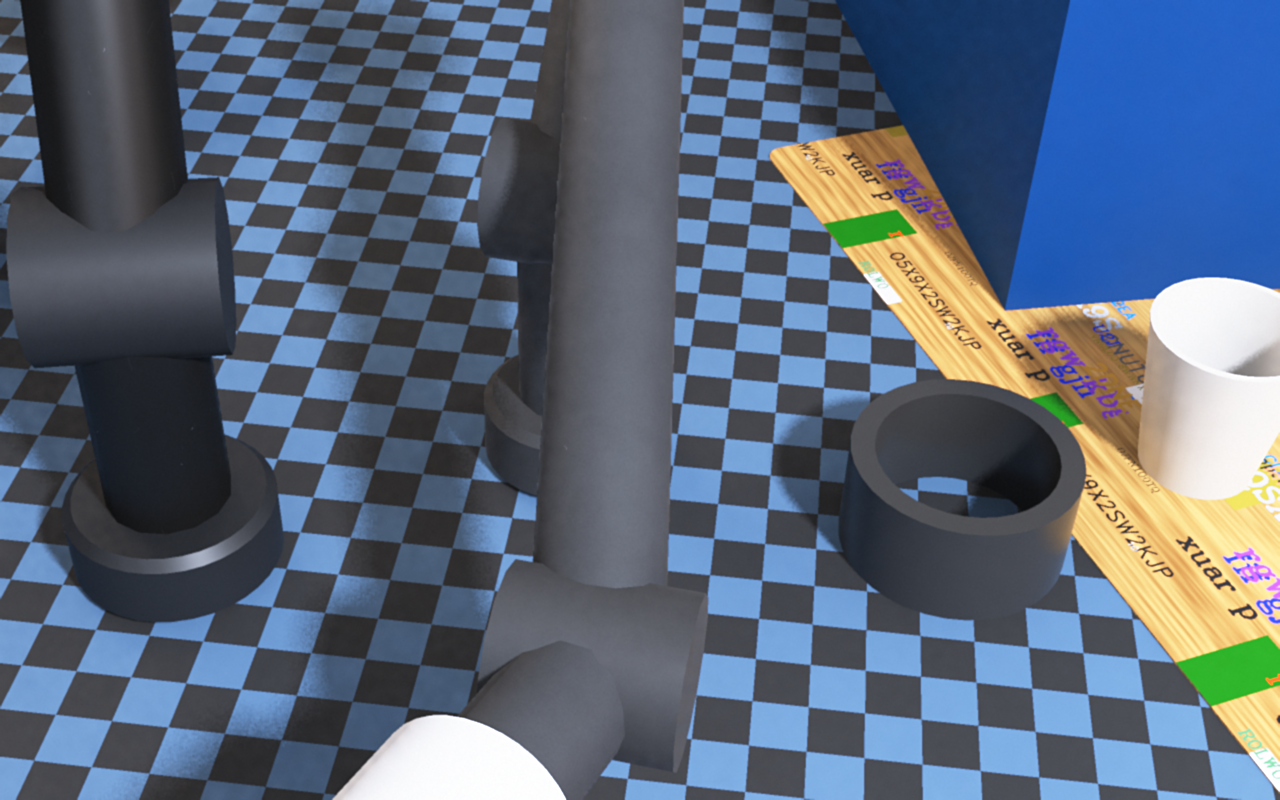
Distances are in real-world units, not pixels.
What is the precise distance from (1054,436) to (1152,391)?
5.9 centimetres

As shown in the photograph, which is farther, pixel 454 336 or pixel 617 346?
pixel 454 336

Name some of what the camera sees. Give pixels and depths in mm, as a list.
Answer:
- cup (1200, 404): 726 mm

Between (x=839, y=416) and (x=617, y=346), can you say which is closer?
(x=617, y=346)

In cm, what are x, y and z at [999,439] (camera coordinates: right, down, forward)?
(15.5, 1.7, 74.9)

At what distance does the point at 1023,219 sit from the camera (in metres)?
0.83

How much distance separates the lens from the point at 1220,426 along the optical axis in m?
0.73

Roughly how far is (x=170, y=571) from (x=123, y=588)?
0.02 m

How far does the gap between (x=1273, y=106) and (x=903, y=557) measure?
300 mm

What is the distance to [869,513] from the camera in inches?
27.56

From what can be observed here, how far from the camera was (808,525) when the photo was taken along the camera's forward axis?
0.74m

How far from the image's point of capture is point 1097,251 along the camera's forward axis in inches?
33.53

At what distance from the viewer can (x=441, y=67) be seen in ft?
3.39

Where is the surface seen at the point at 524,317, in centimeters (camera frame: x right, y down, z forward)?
(-4.7, -3.4, 71.6)

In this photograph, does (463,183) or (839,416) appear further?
(463,183)

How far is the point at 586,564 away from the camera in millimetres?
536

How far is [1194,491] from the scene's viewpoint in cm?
76.2

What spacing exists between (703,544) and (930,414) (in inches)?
4.44
